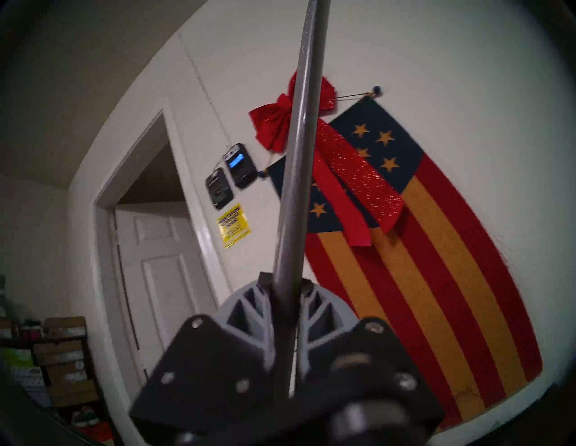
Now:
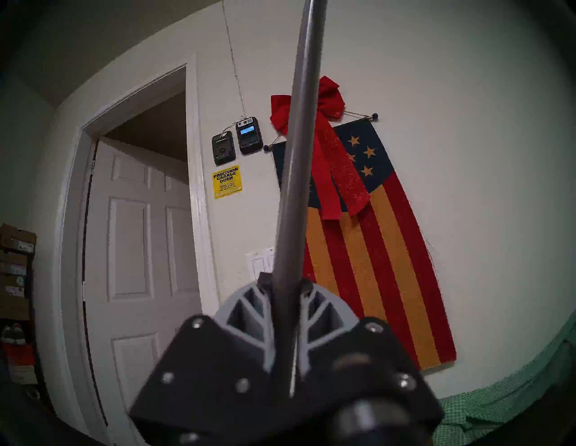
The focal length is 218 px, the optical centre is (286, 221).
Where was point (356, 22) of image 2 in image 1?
out of view
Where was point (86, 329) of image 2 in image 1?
out of view
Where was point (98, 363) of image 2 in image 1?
out of view
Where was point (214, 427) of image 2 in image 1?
on the gripper
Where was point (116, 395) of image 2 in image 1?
out of view
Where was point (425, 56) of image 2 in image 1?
out of view
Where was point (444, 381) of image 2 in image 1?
out of view
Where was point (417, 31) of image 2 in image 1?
out of view
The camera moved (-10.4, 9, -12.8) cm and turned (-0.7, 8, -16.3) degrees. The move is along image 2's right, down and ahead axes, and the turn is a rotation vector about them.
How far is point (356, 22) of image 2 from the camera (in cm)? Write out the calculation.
Match in image 1: out of view, so can't triangulate
Depth by eye ≈ 23.7 cm
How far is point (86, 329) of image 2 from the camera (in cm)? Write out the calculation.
Match in image 1: out of view, so can't triangulate
Depth by eye ≈ 16.3 cm
